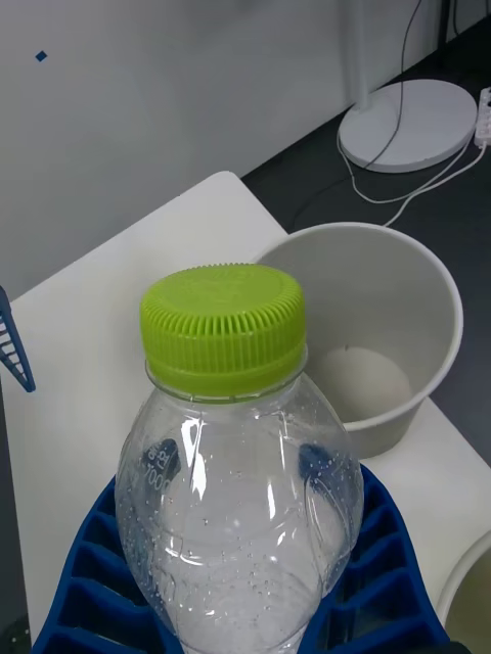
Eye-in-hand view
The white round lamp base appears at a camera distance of 1696 mm.
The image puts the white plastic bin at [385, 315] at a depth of 478 mm.
